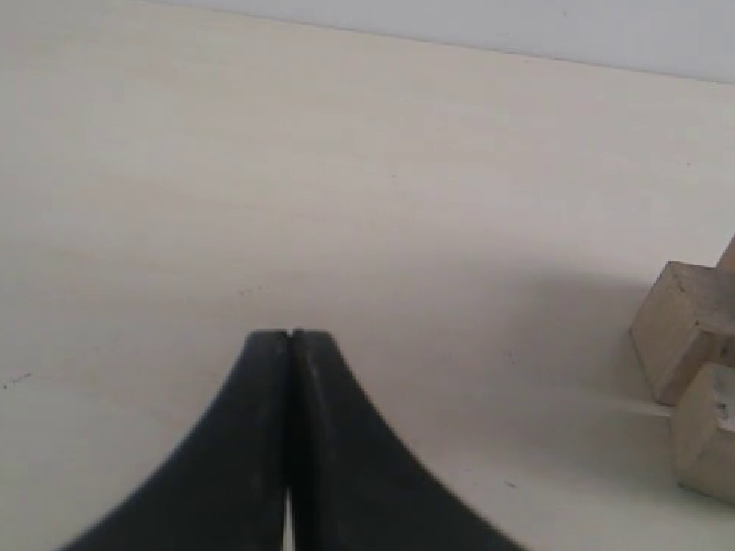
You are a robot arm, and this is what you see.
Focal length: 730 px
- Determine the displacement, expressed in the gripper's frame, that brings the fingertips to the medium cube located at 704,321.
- Right: 18.4 cm; down: 10.0 cm; forward: 19.1 cm.
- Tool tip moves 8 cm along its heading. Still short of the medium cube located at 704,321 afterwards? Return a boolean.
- True
